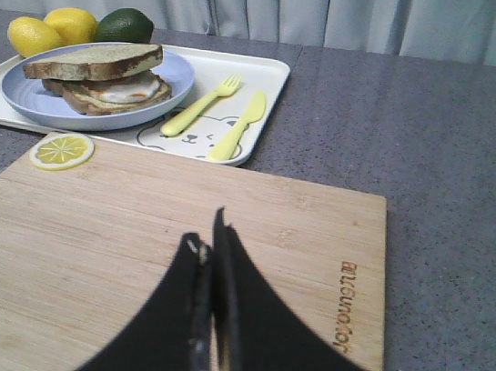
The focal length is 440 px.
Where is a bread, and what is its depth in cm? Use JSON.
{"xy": [94, 62], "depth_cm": 47.3}
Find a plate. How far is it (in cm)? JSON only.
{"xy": [27, 97], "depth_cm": 53.1}
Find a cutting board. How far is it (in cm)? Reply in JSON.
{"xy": [35, 275], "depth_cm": 31.1}
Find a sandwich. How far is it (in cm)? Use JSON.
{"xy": [100, 79], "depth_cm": 47.1}
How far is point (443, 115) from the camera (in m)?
0.52
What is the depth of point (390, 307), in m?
0.30
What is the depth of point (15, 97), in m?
0.52
